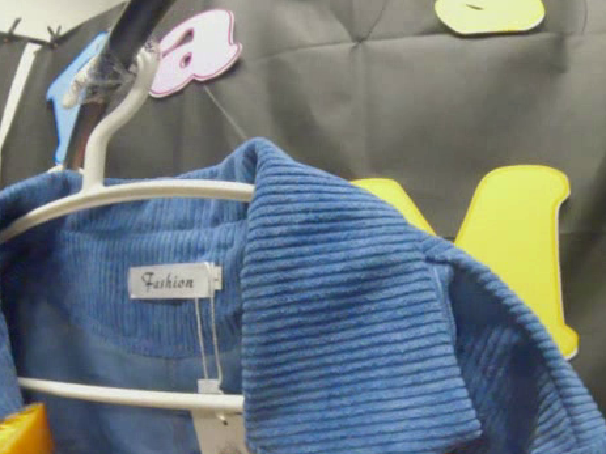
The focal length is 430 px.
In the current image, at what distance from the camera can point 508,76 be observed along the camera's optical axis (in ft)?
1.86

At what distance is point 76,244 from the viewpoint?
191mm

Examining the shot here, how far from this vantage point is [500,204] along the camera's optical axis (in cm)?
50.6

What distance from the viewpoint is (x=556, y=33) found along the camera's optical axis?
1.820 feet

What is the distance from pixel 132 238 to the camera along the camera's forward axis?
7.29 inches

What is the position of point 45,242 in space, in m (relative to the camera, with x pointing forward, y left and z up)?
(0.192, 0.135, -0.002)

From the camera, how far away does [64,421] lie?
175 mm

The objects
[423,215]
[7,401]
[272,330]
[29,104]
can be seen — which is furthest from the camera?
[29,104]

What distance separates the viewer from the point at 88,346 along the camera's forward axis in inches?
7.31

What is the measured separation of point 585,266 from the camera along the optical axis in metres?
0.46

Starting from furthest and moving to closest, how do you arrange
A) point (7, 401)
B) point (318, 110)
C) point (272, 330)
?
1. point (318, 110)
2. point (7, 401)
3. point (272, 330)

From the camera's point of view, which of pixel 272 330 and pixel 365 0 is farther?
pixel 365 0

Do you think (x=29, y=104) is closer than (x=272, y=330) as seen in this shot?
No

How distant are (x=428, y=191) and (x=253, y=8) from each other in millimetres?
582

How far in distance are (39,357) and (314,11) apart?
77.8 centimetres

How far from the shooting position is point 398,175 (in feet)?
1.88

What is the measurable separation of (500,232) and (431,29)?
419 mm

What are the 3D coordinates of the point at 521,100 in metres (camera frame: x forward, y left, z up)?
(0.549, -0.314, 0.231)

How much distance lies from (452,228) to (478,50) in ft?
1.16

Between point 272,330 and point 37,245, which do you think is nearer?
point 272,330

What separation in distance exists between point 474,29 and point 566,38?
0.16 m

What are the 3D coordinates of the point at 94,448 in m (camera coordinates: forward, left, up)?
(0.177, 0.116, -0.126)

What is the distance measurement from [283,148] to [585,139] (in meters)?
0.45
